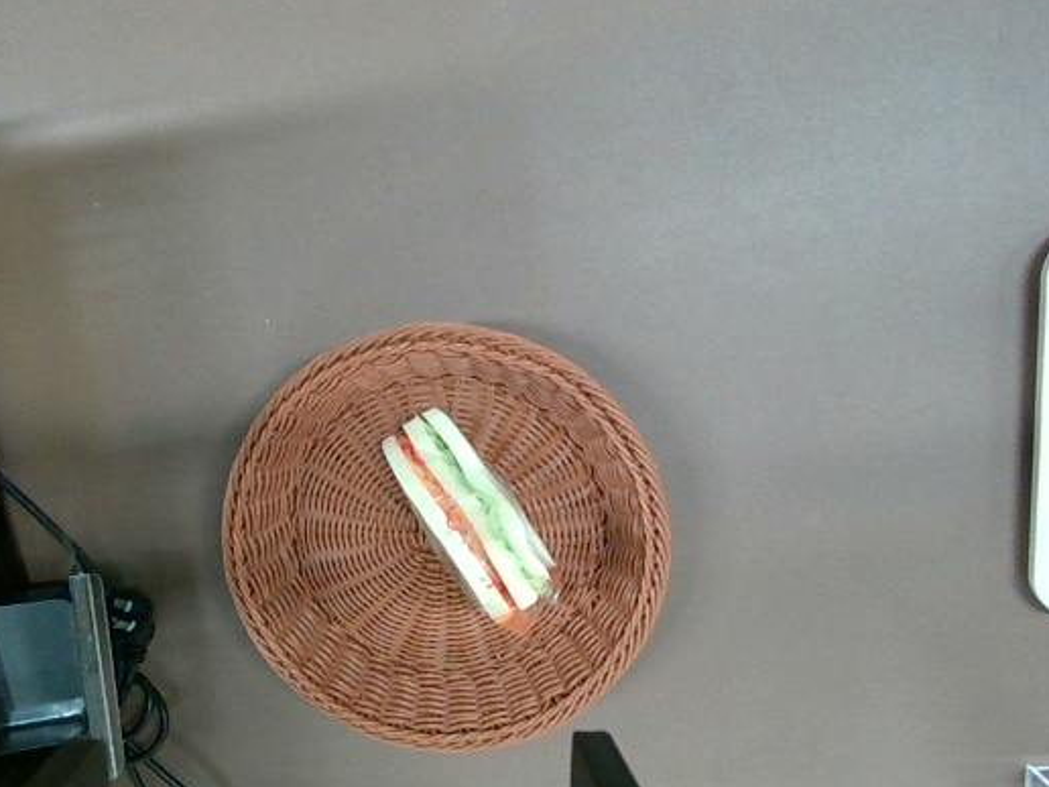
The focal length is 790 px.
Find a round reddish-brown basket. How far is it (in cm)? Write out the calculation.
Location: (354, 613)
Opposite edges: (238, 607), (654, 468)
Size in pixels = √((654 - 238)² + (607 - 468)²) = 439 px
Actual size ≈ 29.1 cm
Depth = focal length · actual size / size in pixels = 790 · 29.1 / 439 = 52.4 cm
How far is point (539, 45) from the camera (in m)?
0.488
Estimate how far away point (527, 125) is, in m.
0.499
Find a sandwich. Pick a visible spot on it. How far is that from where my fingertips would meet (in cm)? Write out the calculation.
Where the fingertips would meet: at (390, 729), depth ≈ 16.3 cm
Sandwich: at (476, 525), depth ≈ 46.3 cm
Ahead = object depth - fingertip depth = 46.3 - 16.3 = 30.0 cm
Right of the fingertips ≈ 2.9 cm
Down from the fingertips ≈ -2.4 cm
Straight-line distance = √(ahead² + right² + down²) = √(30.0² + 2.9² + (-2.4)²) = 30.2 cm
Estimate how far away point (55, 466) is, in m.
0.581
